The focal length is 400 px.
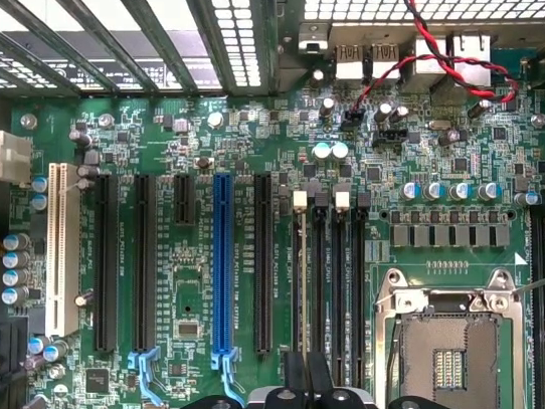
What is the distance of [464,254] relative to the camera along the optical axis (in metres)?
0.20

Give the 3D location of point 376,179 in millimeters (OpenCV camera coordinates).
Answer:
(55, -13, 208)

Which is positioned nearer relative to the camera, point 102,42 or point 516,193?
point 102,42

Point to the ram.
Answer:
(304, 271)

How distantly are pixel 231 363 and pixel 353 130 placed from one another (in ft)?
0.45

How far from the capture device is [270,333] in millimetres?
201

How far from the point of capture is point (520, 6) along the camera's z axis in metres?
0.16

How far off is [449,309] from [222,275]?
11.9cm

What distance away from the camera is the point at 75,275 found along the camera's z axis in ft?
0.67

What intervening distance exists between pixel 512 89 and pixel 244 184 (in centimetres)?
14.6

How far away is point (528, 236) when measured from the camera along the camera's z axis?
20.4cm

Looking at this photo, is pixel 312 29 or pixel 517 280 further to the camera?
pixel 517 280

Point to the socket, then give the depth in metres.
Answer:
(447,357), 0.200 metres

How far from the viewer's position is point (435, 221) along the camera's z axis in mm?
205

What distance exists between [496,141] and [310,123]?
9.9cm

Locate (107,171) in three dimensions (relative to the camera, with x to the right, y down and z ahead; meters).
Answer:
(-0.088, -0.018, 0.211)

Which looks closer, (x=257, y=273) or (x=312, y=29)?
(x=312, y=29)

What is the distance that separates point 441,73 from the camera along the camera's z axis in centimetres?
18.5

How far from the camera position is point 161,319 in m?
0.20
